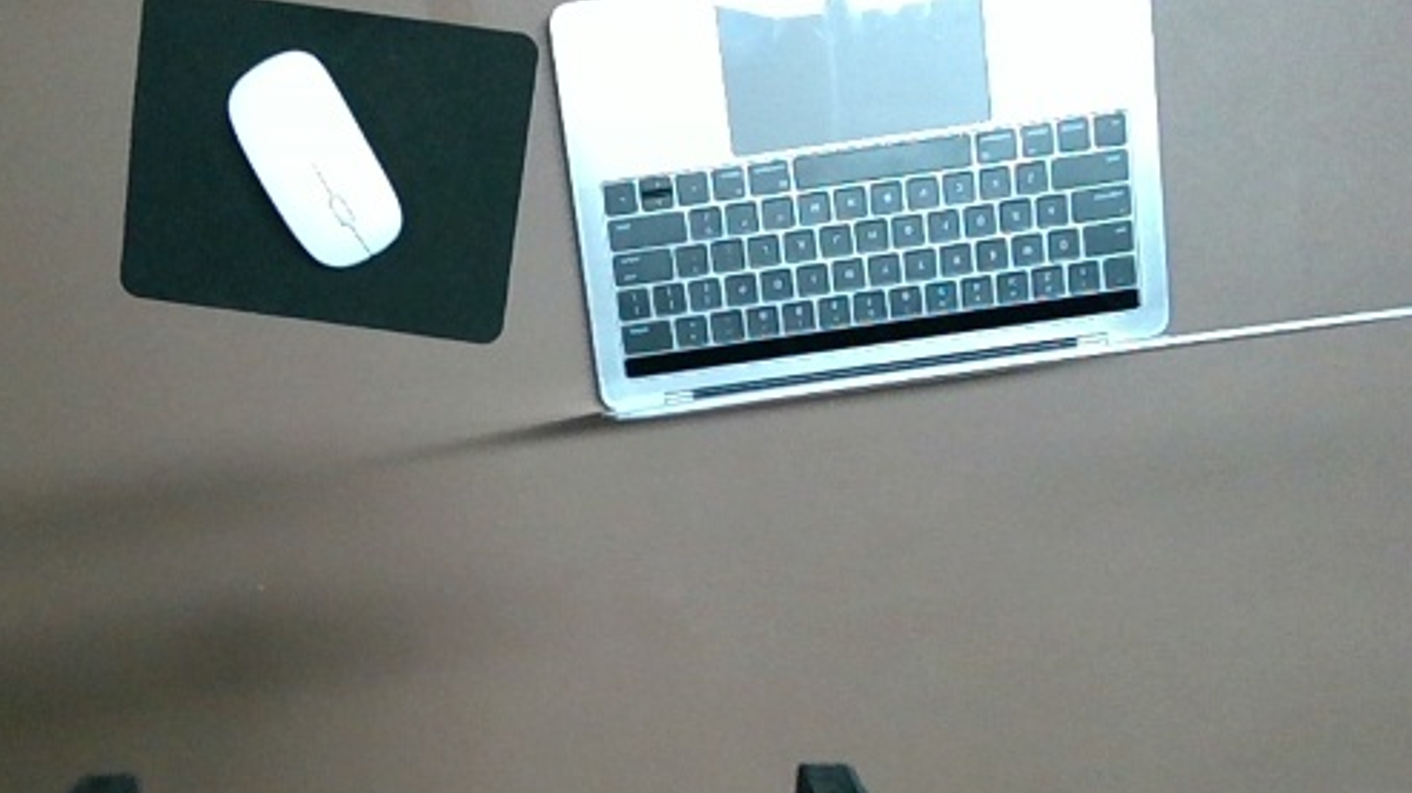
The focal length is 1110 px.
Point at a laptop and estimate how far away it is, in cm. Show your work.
Position in the image: (869, 176)
Edges: (576, 215), (1158, 132)
Span in the image = √((1158 − 576)² + (215 − 132)²) = 588 px
Physical span ≈ 30.1 cm
Depth = focal length × physical span / span in the image = 1110 × 30.1 / 588 = 56.8 cm
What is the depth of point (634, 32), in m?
0.564
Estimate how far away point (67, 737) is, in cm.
62.9
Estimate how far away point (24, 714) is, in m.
0.628
